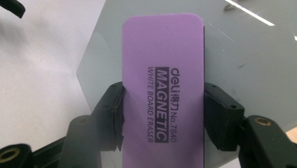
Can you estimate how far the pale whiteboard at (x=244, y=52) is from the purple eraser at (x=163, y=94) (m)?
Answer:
0.065 metres
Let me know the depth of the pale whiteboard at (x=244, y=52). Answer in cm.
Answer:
10.1 centimetres
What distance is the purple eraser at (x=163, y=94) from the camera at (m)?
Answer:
0.083 metres
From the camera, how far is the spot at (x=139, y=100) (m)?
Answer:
0.086 metres
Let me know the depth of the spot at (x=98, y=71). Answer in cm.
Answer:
20.8 centimetres
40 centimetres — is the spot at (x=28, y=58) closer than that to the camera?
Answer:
Yes
